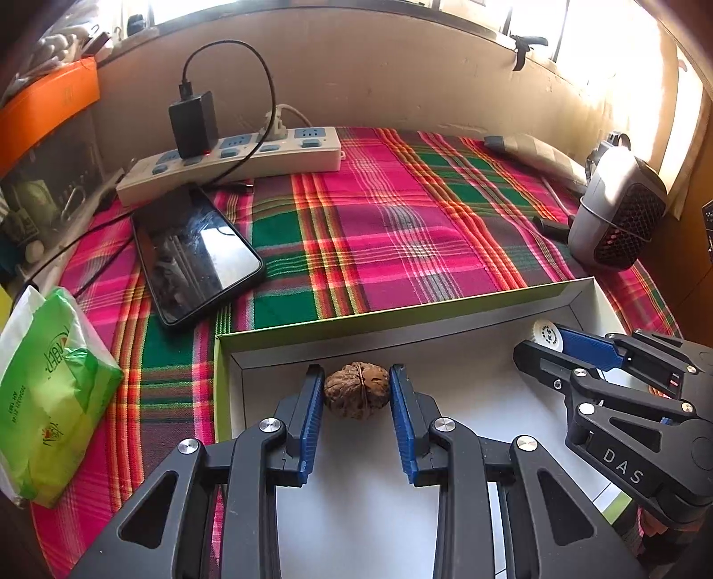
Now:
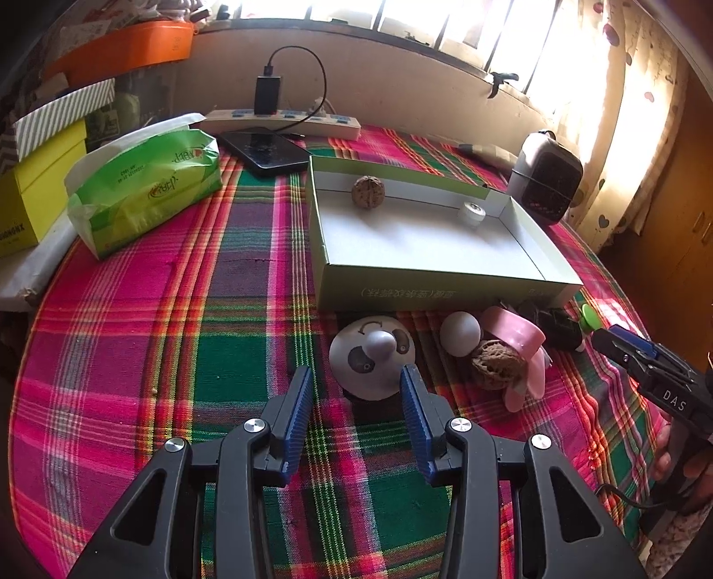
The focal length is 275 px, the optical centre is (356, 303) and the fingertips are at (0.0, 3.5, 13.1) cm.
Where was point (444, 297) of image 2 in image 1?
out of view
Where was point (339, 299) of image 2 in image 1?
out of view
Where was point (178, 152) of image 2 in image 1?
[46, 351]
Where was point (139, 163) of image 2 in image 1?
[18, 387]
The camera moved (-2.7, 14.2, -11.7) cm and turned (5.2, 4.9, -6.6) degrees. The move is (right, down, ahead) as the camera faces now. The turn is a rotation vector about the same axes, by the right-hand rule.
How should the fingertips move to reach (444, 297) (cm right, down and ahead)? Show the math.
Match in image 1: out of view, so can't triangulate
Depth by eye ≈ 15.9 cm
Right of the camera ≈ 5.3 cm
Down from the camera ≈ -0.3 cm
From the fingertips = (right, down, depth) - fingertips = (5.3, -0.3, 15.9) - (0.0, 3.5, 13.1) = (5.3, -3.8, 2.8) cm
Between the fingers? no
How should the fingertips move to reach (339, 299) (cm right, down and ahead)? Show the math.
Match in image 1: out of view, so can't triangulate
Depth by eye ≈ 14.4 cm
Right of the camera = (x - centre x) × depth / focal length = (339 - 356) × 14.4 / 275 = -0.9 cm
Down from the camera = (y - centre y) × depth / focal length = (299 - 303) × 14.4 / 275 = -0.2 cm
From the fingertips = (right, down, depth) - fingertips = (-0.9, -0.2, 14.4) - (0.0, 3.5, 13.1) = (-0.9, -3.7, 1.3) cm
Between the fingers? no
